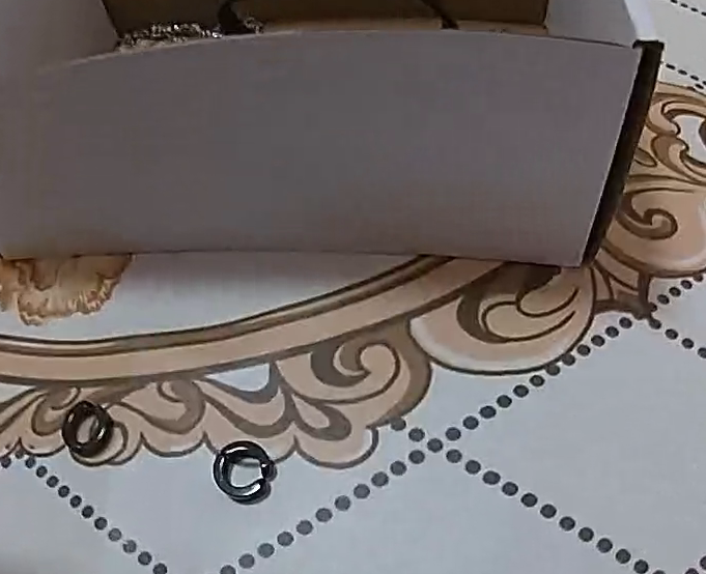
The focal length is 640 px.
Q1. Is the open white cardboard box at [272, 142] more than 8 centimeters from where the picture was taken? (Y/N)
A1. Y

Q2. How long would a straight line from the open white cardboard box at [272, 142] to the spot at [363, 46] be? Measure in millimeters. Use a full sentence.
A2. The Euclidean distance from the open white cardboard box at [272, 142] to the spot at [363, 46] measures 34 millimeters.

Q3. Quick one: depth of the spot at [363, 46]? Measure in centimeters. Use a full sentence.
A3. The spot at [363, 46] lies at roughly 11.3 centimeters from the camera.

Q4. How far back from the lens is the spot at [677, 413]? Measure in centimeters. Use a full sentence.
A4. The spot at [677, 413] appears at a camera distance of 13.5 centimeters.

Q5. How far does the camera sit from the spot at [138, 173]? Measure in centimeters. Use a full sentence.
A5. From where the picture was taken, the spot at [138, 173] is about 14.9 centimeters away.

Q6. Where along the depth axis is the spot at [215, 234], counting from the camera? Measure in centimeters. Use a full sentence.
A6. In this image, the depth of the spot at [215, 234] is roughly 16.8 centimeters.

